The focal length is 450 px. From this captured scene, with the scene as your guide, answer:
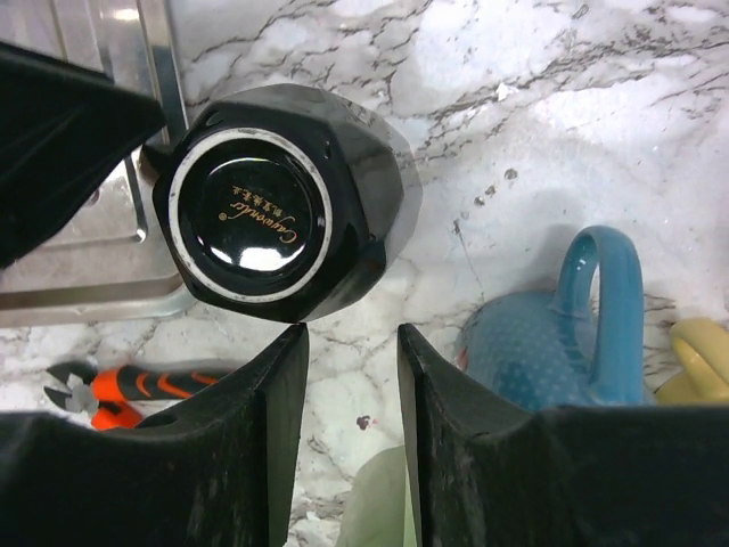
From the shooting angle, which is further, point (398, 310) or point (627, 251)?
point (398, 310)

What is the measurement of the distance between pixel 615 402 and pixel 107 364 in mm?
273

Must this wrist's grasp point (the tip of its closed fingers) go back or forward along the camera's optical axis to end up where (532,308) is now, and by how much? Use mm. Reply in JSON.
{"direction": "forward", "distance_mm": 51}

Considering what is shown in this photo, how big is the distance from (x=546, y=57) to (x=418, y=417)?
0.590ft

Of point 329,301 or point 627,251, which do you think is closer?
point 329,301

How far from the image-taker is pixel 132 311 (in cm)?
25.2

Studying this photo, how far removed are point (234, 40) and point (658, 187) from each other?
212mm

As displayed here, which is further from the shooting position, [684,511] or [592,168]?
[592,168]

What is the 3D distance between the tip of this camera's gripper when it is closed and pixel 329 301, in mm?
23

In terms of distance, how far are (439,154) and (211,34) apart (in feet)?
0.41

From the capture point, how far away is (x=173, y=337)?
261 millimetres

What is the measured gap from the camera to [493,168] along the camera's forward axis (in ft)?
0.69

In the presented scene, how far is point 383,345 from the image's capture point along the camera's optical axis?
0.793 ft

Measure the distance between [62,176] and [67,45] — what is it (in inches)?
4.69

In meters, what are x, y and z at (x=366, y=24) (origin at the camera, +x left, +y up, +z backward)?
(0.001, 0.117, -0.205)

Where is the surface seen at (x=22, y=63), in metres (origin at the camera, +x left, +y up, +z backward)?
(0.105, 0.065, -0.134)

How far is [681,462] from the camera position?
3.2 cm

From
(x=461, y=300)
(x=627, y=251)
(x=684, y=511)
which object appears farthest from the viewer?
(x=461, y=300)

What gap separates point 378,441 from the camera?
0.26 metres

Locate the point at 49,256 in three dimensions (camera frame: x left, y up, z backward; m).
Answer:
(0.187, 0.012, -0.259)

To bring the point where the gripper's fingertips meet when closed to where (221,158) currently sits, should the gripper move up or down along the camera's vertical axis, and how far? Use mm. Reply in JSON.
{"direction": "up", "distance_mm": 50}

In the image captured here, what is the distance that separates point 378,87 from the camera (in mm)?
211

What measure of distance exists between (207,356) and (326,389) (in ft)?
0.24

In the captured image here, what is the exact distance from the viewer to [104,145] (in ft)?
0.55

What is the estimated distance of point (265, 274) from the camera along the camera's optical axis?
0.399 feet

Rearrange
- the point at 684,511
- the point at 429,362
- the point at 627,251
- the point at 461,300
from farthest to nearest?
the point at 461,300, the point at 627,251, the point at 429,362, the point at 684,511

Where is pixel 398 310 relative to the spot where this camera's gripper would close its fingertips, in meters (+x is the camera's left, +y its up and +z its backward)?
(-0.022, 0.002, -0.087)
